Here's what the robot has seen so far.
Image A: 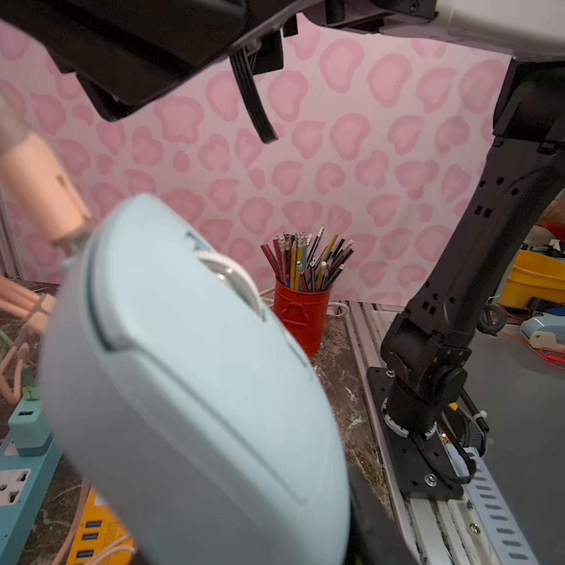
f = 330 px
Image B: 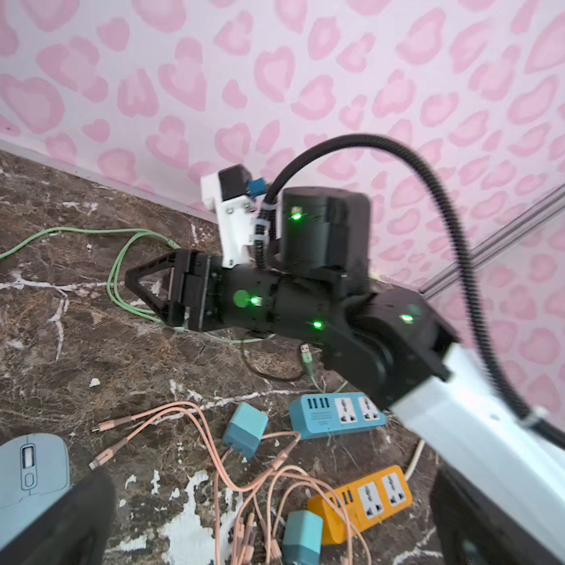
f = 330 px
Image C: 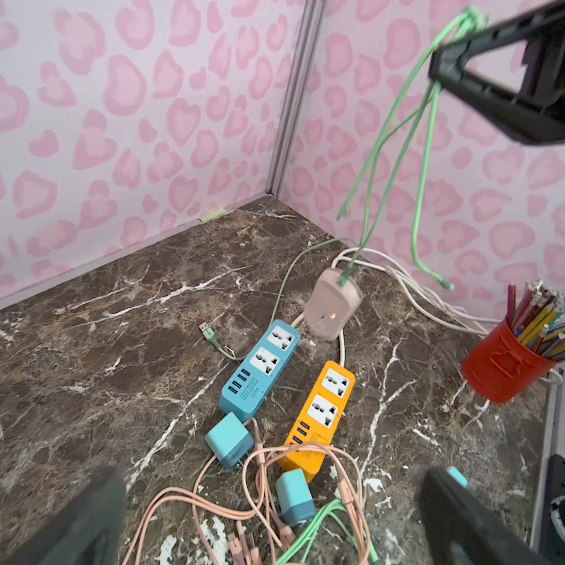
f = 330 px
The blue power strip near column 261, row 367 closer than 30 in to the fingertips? yes
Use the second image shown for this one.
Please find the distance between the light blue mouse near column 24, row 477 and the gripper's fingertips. 10.8 in
